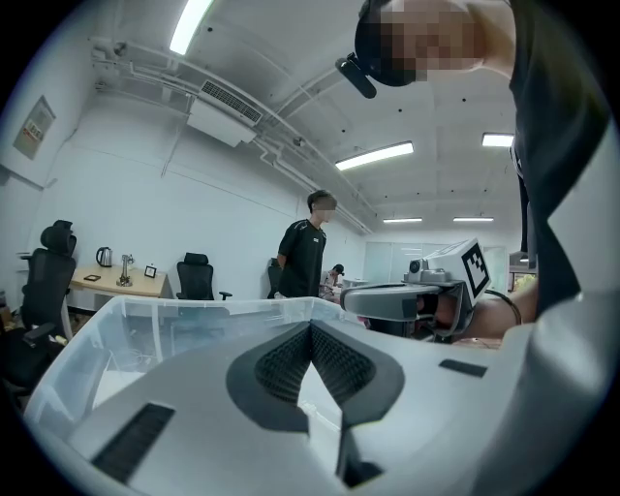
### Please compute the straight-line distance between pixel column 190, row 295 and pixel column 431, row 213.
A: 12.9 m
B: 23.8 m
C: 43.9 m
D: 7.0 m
D

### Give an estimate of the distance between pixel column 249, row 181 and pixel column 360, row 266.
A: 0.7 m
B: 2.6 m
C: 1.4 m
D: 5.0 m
D

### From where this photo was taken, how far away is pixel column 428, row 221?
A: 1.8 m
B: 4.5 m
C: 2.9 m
B

